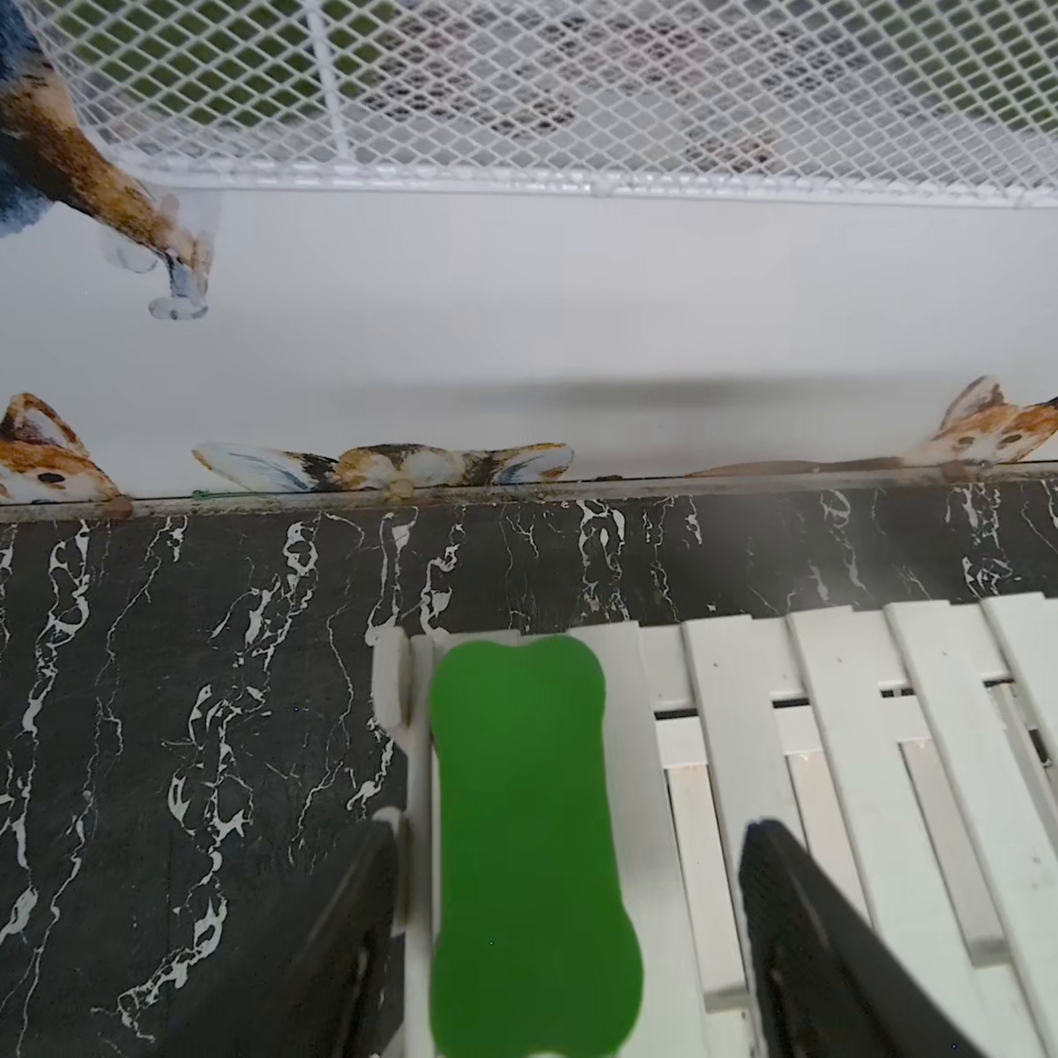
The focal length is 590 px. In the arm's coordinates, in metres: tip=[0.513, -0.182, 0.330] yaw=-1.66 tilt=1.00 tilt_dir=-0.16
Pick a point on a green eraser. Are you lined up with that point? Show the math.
Green eraser: at (535, 960)
Going straight down, the gripper lands at: (561, 857)
Offset right in the picture ≈ -0.005 m
Offset up in the picture ≈ -0.015 m
Picture right, in the arm's axes = (cos(yaw), sin(yaw)) = (cos(-1.66), sin(-1.66)) = (-0.089, -0.996)
Picture up, in the arm's axes = (-sin(yaw), cos(yaw)) = (0.996, -0.089)
Move = offset right · picture right + offset up · picture up = -0.005 · (-0.089, -0.996) + (-0.015) · (0.996, -0.089) = (-0.014, 0.006) m
Goal = tip + move = (0.513, -0.182) + (-0.014, 0.006) = (0.499, -0.176) m
Length of the move = √((-0.014)² + 0.006²) = 0.015 m
Lined up (within 0.02 m)? 0.015 < 0.02, so yes
